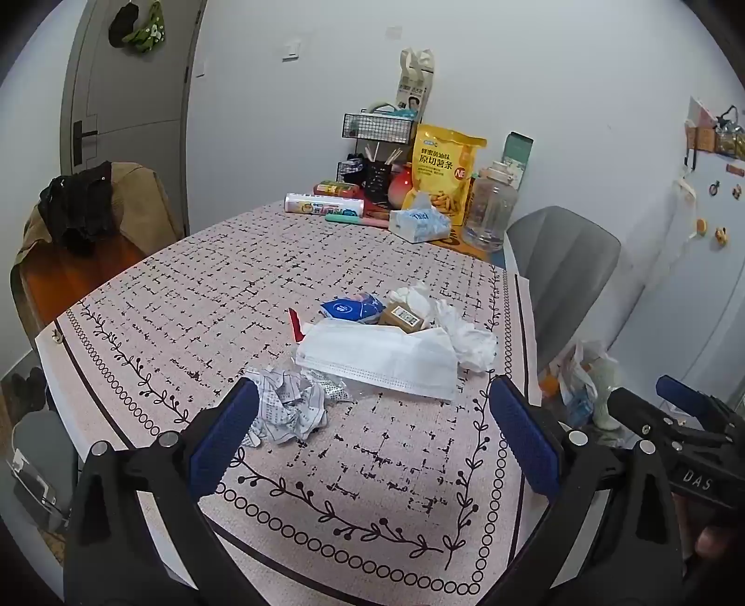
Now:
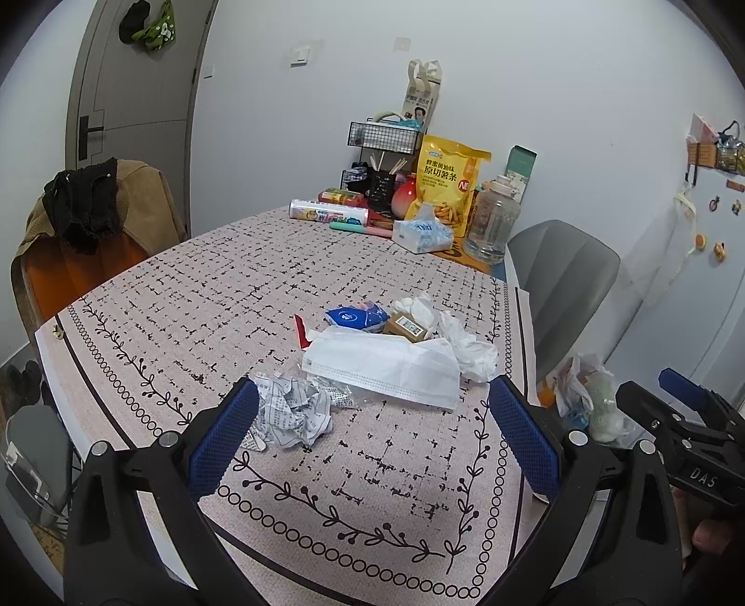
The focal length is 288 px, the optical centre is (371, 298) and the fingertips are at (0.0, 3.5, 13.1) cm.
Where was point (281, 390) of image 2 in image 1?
[272, 384]
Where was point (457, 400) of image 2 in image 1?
[455, 391]
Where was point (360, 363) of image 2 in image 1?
[354, 355]
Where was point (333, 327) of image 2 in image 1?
[328, 320]
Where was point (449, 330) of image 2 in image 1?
[445, 319]
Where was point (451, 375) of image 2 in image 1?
[449, 365]
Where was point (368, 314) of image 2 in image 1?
[363, 306]
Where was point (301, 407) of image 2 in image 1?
[294, 401]
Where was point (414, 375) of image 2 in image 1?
[410, 366]
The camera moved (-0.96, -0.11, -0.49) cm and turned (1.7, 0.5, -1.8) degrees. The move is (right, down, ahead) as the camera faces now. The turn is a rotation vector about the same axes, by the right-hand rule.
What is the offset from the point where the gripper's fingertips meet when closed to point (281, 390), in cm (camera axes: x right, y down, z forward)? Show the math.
Same point in image 1: (272, 384)
Lens distortion: small
Corrected for the turn = (272, 384) rotated by (-1.7, -0.5, 1.8) degrees = (265, 390)
Disparity in x = 265 - 281 = -16 px
Pixels from centre = 265 - 371 = -106 px
Depth = (focal length * move right - pixels from centre * move ahead) / disparity = (288 * (-0.96) - (-106) * (-0.49)) / (-16) = (-276.48 - 51.94) / (-16) = -328.42 / (-16) = 20.5 cm
Right of the camera ~ -7.0 cm
Down from the camera ~ 7.0 cm
From the fingertips = (right, down, depth) - fingertips = (-7.0, 7.0, 20.5) - (0.0, 3.5, 13.1) = (-7.0, 3.5, 7.4) cm
Would closing now pinch that exact spot? no
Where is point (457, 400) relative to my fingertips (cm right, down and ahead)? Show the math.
Same point in image 1: (455, 391)
Lens distortion: small
Corrected for the turn = (455, 391) rotated by (-1.7, -0.5, 1.8) degrees = (450, 403)
Disparity in x = 450 - 457 = -7 px, too small to triangulate
Estimated depth ~ 27.9 cm
Right of the camera ~ 9.0 cm
Down from the camera ~ 10.7 cm
From the fingertips = (right, down, depth) - fingertips = (9.0, 10.7, 27.9) - (0.0, 3.5, 13.1) = (9.0, 7.2, 14.8) cm
Would closing now pinch that exact spot? no
